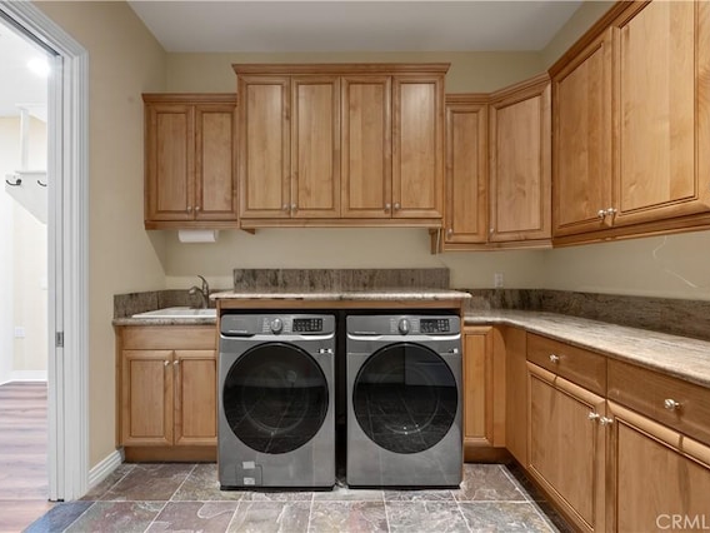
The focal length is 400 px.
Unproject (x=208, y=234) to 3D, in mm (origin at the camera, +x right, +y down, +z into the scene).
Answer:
(-1075, -233, 2907)

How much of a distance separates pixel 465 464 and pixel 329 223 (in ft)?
5.75

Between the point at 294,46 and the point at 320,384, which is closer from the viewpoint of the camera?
the point at 320,384

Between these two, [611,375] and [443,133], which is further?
[443,133]

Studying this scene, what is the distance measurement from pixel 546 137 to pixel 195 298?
2.69m

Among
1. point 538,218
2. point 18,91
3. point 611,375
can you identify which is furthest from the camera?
point 18,91

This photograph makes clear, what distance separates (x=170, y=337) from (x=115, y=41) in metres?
1.82

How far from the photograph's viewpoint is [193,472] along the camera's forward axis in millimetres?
2368

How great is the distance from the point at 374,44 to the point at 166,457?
3.17 m

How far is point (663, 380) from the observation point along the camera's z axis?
1.27 meters

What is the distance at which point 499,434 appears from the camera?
2.45 metres

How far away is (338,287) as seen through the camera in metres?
3.04

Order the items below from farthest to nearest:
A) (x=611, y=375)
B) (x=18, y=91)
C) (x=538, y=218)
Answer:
(x=18, y=91) → (x=538, y=218) → (x=611, y=375)

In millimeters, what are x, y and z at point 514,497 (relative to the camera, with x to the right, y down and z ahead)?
(842, 1222, 2151)

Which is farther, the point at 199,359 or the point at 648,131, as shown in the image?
the point at 199,359

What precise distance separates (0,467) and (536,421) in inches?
122

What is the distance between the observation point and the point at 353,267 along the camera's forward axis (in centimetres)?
310

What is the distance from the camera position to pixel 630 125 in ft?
5.85

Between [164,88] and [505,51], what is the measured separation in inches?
105

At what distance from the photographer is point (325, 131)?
261cm

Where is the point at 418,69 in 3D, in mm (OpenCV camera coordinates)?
(405, -1272, 2607)

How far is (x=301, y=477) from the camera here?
2.17m

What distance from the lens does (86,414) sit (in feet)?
6.87
